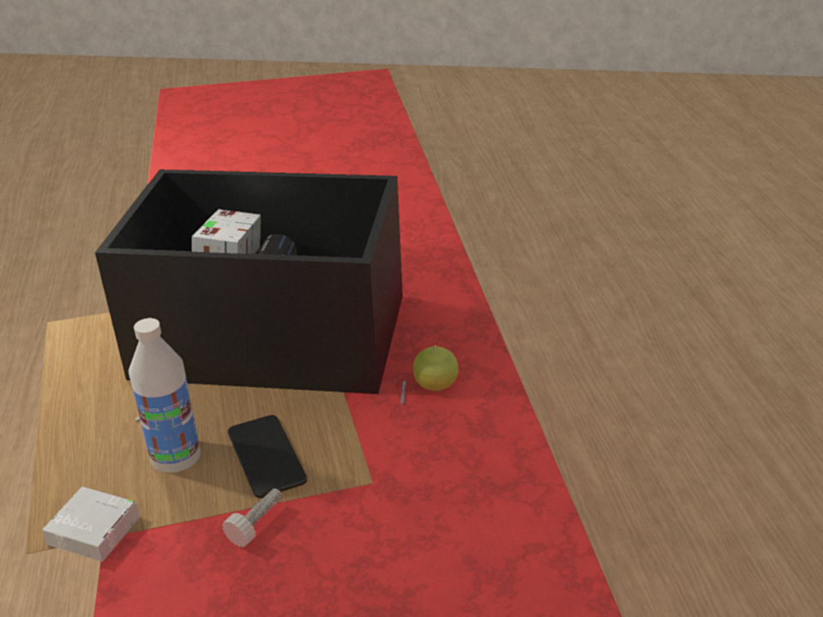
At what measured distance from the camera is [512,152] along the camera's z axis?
13.092ft

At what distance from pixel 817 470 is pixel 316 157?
1.44 meters

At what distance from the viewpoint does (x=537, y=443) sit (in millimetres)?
1311

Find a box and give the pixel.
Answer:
(91, 524)

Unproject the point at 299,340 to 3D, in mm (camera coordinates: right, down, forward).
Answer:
(-157, 45, 1371)

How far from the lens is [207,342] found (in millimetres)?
1394

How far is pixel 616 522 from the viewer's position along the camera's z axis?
2288 millimetres

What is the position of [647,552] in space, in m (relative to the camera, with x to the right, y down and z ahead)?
(0.533, 0.550, 2.209)

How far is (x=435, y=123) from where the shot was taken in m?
4.25

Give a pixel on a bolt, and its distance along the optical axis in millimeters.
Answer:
(244, 524), 1158 millimeters

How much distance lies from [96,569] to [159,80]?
3135 millimetres

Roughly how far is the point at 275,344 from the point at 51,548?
1.295 ft

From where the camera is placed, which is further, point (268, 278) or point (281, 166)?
point (281, 166)

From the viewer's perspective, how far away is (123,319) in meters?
1.39

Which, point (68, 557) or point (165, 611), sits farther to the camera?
point (68, 557)

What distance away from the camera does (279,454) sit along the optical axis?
1.30 meters

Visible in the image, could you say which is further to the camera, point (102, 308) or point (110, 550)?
point (102, 308)

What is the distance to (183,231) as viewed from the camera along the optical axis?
62.63 inches

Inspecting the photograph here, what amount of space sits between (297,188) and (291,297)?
254 mm
